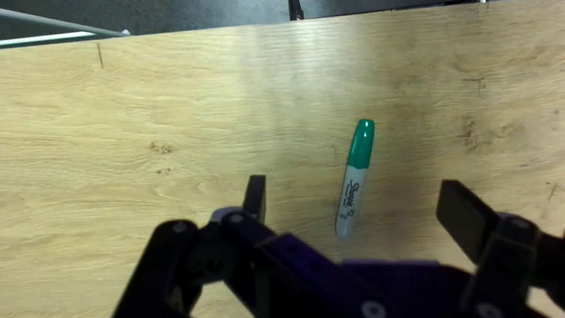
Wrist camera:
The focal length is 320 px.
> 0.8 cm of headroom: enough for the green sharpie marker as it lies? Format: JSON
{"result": false}
